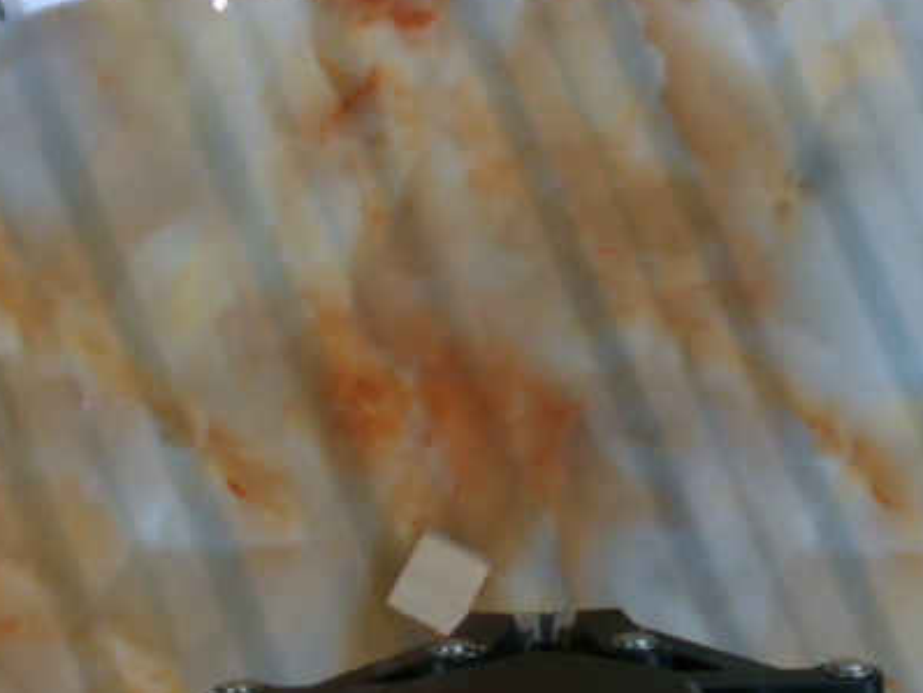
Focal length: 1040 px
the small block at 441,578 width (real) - 2 centimetres
